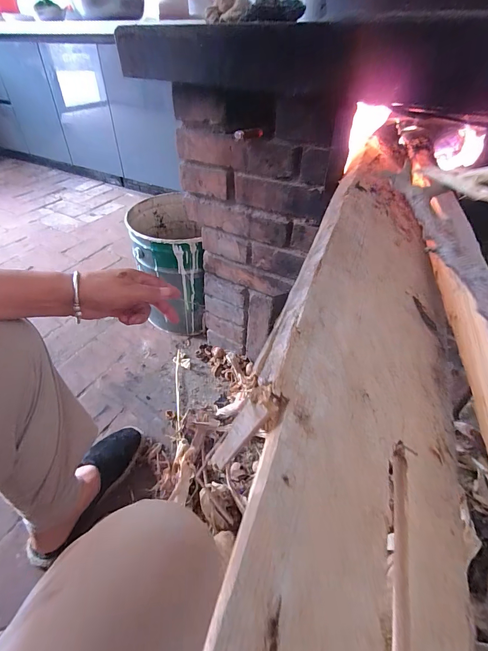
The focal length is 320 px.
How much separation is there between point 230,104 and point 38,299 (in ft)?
1.281

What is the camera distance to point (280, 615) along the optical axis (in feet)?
0.454

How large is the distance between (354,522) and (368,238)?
0.841ft

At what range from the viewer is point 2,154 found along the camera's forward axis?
1.927 meters

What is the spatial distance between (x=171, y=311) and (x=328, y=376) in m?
0.311

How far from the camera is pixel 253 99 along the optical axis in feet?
1.398

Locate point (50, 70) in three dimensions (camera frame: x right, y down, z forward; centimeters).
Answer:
(-98.4, -130.8, 141.9)

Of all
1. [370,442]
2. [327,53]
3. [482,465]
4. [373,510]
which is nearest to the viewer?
[373,510]

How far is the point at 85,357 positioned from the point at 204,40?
30.88 inches

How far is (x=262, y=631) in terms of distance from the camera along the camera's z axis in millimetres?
133

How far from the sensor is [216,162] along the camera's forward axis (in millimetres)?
555

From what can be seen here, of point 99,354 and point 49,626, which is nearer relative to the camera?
point 49,626

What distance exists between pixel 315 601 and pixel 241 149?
1.811ft

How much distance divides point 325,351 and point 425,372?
4.15 inches

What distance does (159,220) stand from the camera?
0.938 meters

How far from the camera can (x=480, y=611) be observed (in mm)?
513

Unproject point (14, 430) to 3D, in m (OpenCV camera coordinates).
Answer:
(-0.273, 0.120, 0.389)

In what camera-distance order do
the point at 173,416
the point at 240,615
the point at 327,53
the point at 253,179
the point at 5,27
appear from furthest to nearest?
the point at 5,27
the point at 173,416
the point at 253,179
the point at 327,53
the point at 240,615

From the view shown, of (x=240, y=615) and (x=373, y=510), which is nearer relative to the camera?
(x=240, y=615)

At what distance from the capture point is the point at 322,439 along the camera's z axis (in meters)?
0.185

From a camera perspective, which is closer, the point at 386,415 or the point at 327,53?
the point at 386,415

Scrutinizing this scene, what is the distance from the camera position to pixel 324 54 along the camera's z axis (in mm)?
337

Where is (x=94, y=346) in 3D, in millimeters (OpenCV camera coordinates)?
(-426, 49, 903)
